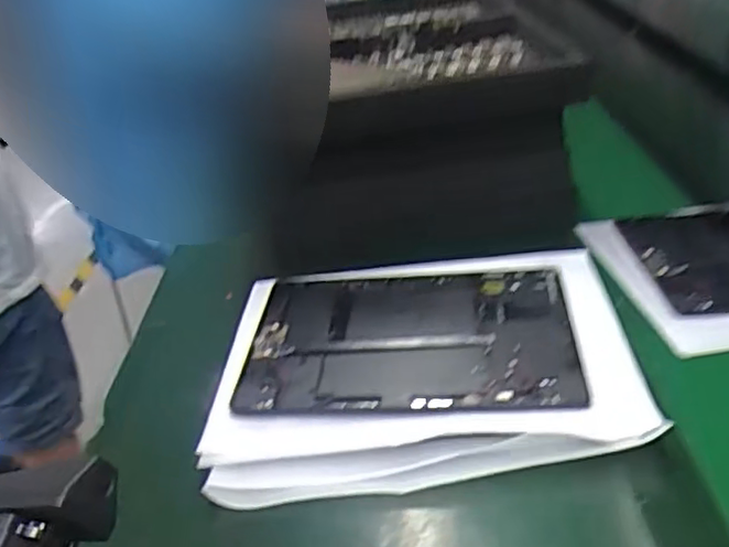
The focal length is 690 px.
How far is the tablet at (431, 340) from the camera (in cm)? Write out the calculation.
Edges: (231, 400), (587, 391)
Actual size ≈ 26.7 cm
Size in pixels = √((587 - 231)² + (400 - 391)²) = 356 px
Distance from the camera = focal length × actual size / size in pixels = 690 × 26.7 / 356 = 51.8 cm
